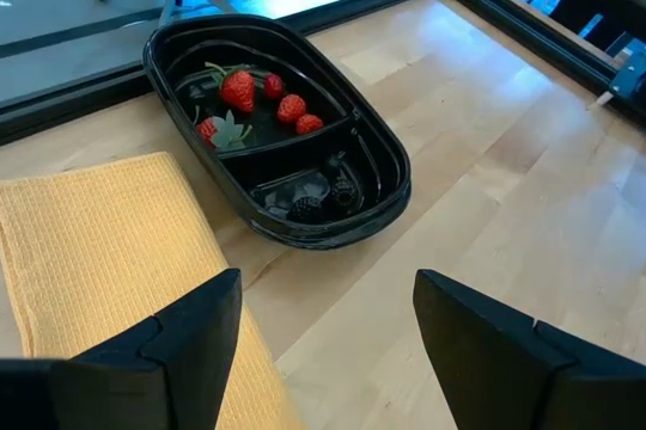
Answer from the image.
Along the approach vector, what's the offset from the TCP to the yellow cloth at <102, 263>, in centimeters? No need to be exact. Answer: 10 cm
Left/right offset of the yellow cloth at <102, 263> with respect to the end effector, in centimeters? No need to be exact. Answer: left: 11 cm
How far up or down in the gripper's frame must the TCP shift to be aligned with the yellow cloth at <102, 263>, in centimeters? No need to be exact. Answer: down: 4 cm
